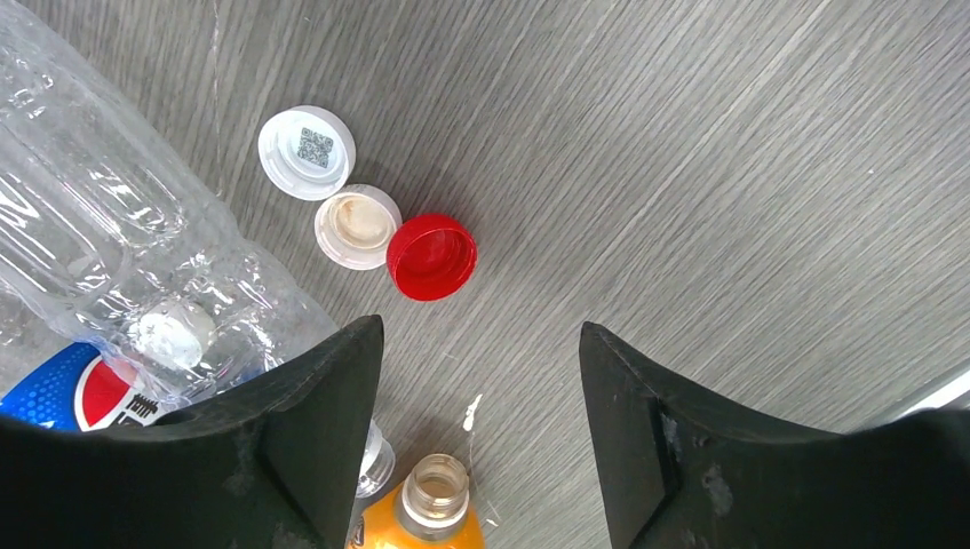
> If the picture loses rows of pixels from its top, does the red cap near (431, 256) outlast the orange bottle near (435, 486)?
no
> Measuring distance in pixels from the image's bottom edge, which of the upturned white cap near (357, 227) or the orange bottle near (435, 486) is closer?
the orange bottle
